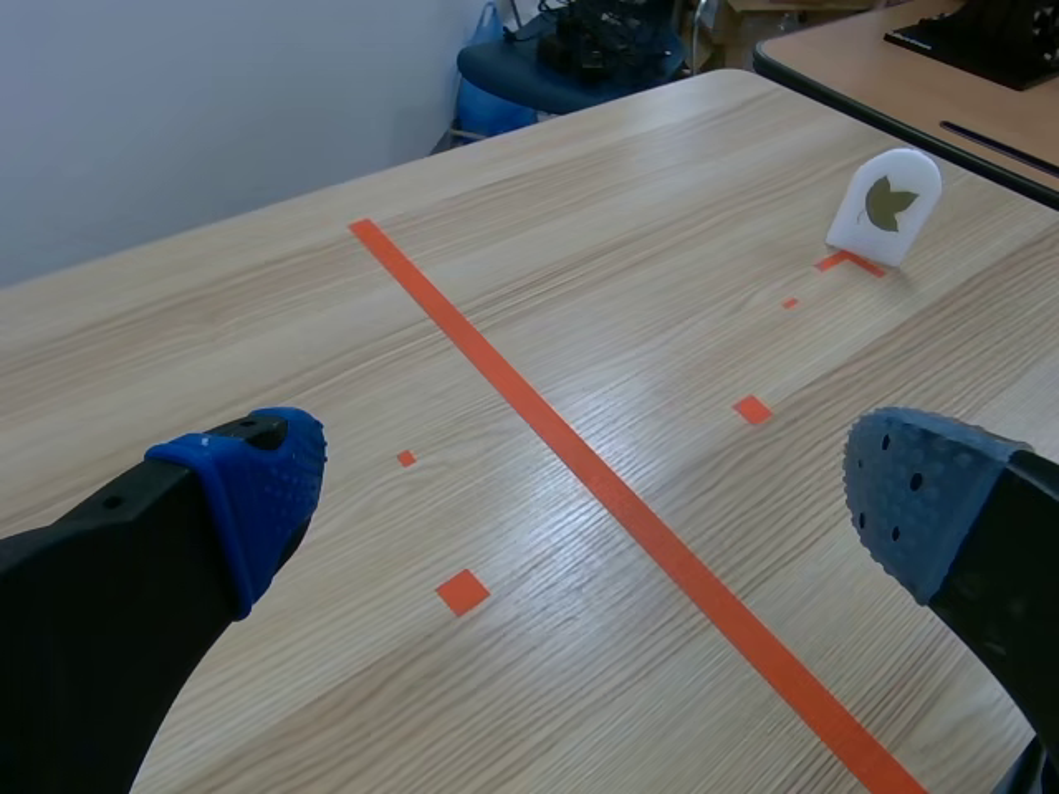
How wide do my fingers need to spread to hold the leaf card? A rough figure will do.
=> 0.06 metres
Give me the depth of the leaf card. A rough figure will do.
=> 0.50 metres
